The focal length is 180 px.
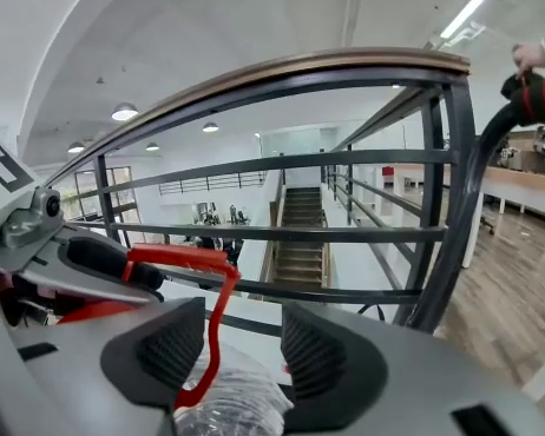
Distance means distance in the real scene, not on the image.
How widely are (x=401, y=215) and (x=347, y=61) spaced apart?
1063 millimetres

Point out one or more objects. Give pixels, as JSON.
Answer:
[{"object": "jug", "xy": [229, 435]}, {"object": "handle", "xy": [199, 265]}]

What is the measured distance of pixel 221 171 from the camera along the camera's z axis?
45.1 centimetres

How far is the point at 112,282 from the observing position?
90 mm

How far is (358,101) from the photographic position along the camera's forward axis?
4.993m

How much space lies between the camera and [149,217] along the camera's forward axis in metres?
7.281

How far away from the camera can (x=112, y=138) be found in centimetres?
48.5

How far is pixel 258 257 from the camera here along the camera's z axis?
12.222 feet

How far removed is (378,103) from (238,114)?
4.736 metres

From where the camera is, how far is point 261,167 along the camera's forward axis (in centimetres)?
42.4

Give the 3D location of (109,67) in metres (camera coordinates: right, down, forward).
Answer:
(-2.879, -2.859, 1.778)

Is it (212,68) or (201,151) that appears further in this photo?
(201,151)

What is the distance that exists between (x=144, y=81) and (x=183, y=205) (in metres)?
5.668

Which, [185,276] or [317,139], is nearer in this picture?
[185,276]

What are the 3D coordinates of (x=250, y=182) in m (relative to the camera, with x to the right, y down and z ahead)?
(-0.843, -1.432, 6.913)

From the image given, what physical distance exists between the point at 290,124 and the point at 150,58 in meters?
4.671

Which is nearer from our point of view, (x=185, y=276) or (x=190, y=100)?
(x=190, y=100)

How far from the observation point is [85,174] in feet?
14.971
